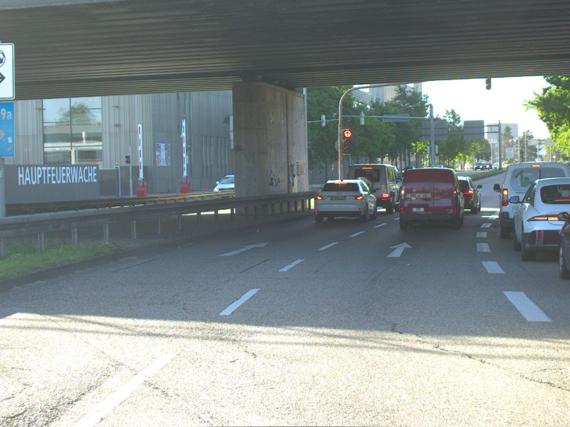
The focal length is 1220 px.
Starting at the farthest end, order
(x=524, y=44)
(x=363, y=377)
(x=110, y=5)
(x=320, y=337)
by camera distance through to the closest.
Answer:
(x=524, y=44) → (x=110, y=5) → (x=320, y=337) → (x=363, y=377)

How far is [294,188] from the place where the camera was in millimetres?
41918

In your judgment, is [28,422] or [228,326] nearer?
[28,422]

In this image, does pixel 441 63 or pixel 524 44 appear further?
pixel 441 63

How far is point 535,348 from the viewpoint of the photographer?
10254mm

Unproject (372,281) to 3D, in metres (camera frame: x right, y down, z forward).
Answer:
(1.16, 0.89, 16.09)

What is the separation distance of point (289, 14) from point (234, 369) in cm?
1962

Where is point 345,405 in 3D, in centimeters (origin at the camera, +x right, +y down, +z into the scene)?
(38, 120, 768)

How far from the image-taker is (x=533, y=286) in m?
15.5

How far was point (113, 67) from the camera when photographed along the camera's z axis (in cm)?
4193

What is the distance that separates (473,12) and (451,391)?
69.5 ft

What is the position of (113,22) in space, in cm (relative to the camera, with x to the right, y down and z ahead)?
(-404, -449, 2881)

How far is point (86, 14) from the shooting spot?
26.9 metres

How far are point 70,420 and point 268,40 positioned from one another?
26973 millimetres

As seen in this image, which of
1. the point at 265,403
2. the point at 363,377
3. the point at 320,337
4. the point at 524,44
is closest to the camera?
the point at 265,403

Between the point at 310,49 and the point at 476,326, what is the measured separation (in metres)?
25.5

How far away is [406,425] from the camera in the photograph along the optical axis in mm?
7211

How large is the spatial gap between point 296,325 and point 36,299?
3815mm

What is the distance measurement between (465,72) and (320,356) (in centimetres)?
3939

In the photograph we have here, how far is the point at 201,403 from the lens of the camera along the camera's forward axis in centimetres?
781

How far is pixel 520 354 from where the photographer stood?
32.9 ft

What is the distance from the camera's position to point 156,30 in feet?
100

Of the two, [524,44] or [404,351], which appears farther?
[524,44]
